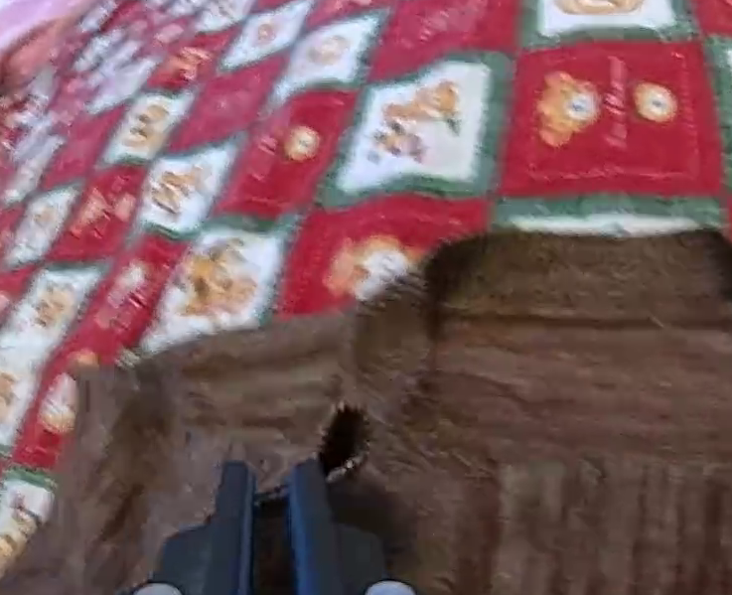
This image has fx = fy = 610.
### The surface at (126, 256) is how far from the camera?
38.0 cm

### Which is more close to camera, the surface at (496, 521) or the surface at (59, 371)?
the surface at (496, 521)

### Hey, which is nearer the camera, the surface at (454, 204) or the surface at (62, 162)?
the surface at (454, 204)

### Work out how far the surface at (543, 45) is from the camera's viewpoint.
28.1 cm

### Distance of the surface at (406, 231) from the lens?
25.6 cm

